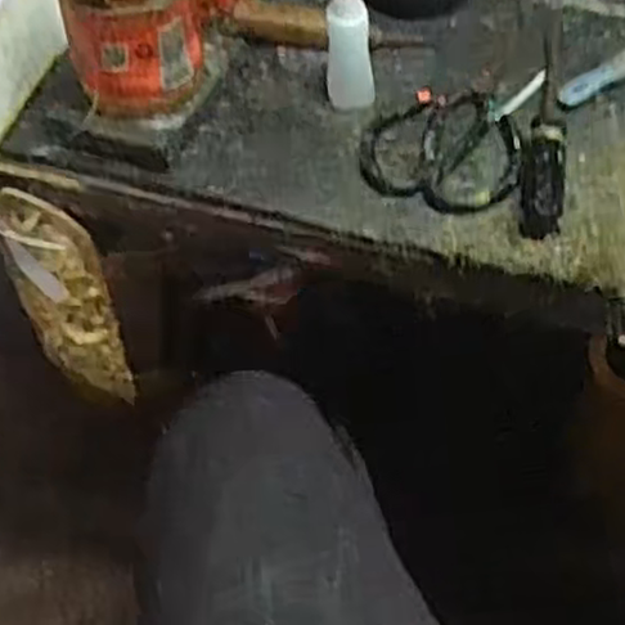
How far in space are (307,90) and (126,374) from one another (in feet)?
0.89

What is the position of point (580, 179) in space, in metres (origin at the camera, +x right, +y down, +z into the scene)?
(0.168, -0.083, 0.567)

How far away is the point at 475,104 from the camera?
24.10 inches

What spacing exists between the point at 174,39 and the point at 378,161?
144mm

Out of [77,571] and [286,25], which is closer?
[286,25]

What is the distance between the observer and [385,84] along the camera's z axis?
0.64 metres

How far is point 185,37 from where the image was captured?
58.2 cm

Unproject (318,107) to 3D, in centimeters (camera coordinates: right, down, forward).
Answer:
(0.4, -13.9, 62.7)

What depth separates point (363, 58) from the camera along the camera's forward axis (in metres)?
0.60

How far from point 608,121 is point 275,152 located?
0.723 ft

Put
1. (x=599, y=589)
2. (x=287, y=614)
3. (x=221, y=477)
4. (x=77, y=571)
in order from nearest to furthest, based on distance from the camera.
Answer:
(x=287, y=614), (x=221, y=477), (x=599, y=589), (x=77, y=571)

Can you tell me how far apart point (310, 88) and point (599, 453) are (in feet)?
1.70

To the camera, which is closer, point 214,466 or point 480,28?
point 214,466

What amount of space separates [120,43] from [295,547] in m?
0.32

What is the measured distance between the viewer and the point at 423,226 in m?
0.56

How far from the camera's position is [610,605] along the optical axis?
36.88 inches

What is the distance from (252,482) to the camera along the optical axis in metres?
0.57

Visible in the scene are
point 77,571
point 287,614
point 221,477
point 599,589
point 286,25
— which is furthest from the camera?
point 77,571

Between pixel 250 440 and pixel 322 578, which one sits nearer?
pixel 322 578

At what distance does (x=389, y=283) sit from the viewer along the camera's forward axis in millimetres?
581

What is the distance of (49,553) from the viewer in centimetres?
107.3

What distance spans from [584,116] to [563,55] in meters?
0.06

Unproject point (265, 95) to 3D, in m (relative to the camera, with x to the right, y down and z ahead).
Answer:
(-0.032, -0.148, 0.634)
